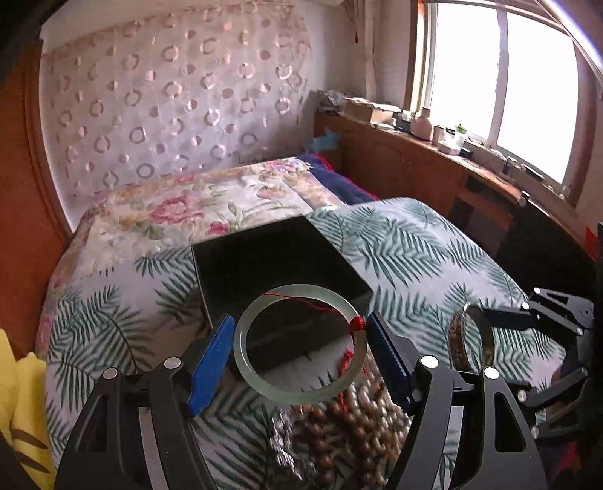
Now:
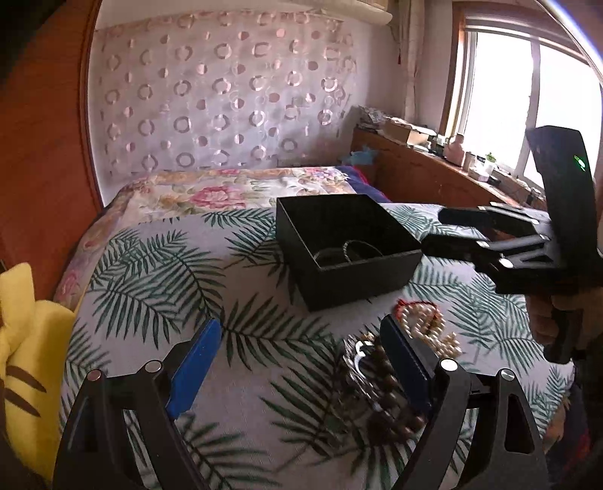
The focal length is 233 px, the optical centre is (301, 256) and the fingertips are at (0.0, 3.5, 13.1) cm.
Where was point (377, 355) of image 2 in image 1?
[310, 434]
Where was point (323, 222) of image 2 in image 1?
[251, 262]
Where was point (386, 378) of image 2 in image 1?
[320, 459]
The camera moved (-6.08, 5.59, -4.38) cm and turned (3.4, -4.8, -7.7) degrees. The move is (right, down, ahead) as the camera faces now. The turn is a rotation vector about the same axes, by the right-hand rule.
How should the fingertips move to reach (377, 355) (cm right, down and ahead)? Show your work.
In image 1: (310, 434)
Lens distortion: too large to triangulate
Estimated depth ≈ 16.3 cm
Right of the camera ≈ 5.9 cm
Down from the camera ≈ 7.7 cm
From the fingertips = (right, down, depth) − fingertips = (5.9, 7.7, 16.3) − (0.0, 3.5, 13.1) = (5.9, 4.2, 3.2) cm
Would closing now pinch that exact spot? no
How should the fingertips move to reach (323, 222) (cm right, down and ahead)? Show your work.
In image 1: (251, 262)
Lens distortion: small
Corrected for the turn = (251, 262) rotated by (-3.4, 4.8, 7.7) degrees = (270, 270)
Shift in x = 270 − 323 = -53 px
Pixels from centre = 270 − 301 = -31 px
Depth = (focal length × move right − pixels from centre × move ahead) ÷ shift = (233 × (-6.08) − (-31) × (-4.38)) ÷ (-53) = (-1416.64 − 135.78) ÷ (-53) = -1552.42 ÷ (-53) = 29.3 cm
Right of the camera = (x − centre x) × depth ÷ focal length = (323 − 301) × 29.3 ÷ 233 = 2.8 cm
Down from the camera = (y − centre y) × depth ÷ focal length = (222 − 256) × 29.3 ÷ 233 = -4.3 cm
From the fingertips = (right, down, depth) − fingertips = (2.8, -4.3, 29.3) − (0.0, 3.5, 13.1) = (2.8, -7.8, 16.2) cm
Would closing now pinch that exact spot? no
